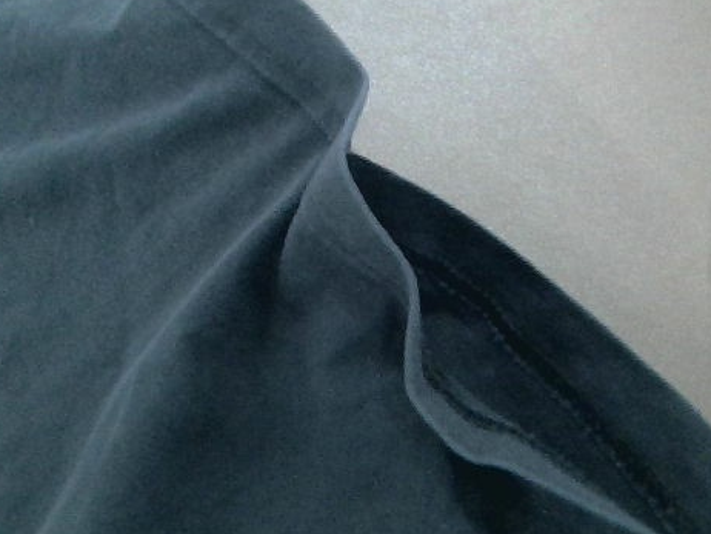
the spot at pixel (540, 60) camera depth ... 20.2 centimetres
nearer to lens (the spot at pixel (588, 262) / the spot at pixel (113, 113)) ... the spot at pixel (588, 262)
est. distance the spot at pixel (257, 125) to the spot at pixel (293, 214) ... 3.4 centimetres
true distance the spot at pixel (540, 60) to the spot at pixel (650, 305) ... 7.6 centimetres
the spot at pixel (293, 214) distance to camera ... 19.0 centimetres
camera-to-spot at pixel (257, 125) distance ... 20.8 centimetres
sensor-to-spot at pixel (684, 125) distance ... 18.4 centimetres
